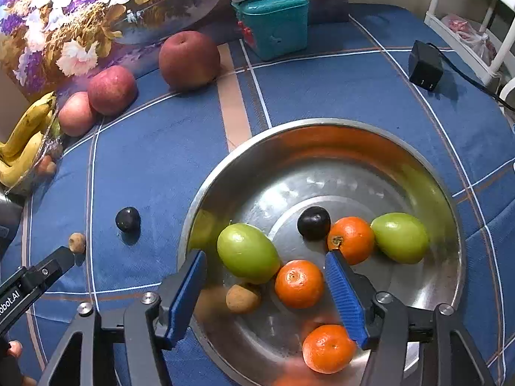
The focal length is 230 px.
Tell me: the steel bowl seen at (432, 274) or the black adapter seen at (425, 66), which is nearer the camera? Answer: Between the steel bowl seen at (432, 274) and the black adapter seen at (425, 66), the one more in the foreground is the steel bowl.
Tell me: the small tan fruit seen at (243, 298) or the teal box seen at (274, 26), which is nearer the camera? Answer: Between the small tan fruit seen at (243, 298) and the teal box seen at (274, 26), the one more in the foreground is the small tan fruit.
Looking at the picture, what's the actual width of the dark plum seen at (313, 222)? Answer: The dark plum seen at (313, 222) is approximately 2.7 cm in width.
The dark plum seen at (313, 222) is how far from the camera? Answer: The camera depth at the dark plum seen at (313, 222) is 17.0 cm.
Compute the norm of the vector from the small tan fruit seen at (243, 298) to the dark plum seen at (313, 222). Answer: The straight-line distance between the small tan fruit seen at (243, 298) and the dark plum seen at (313, 222) is 7.9 cm.
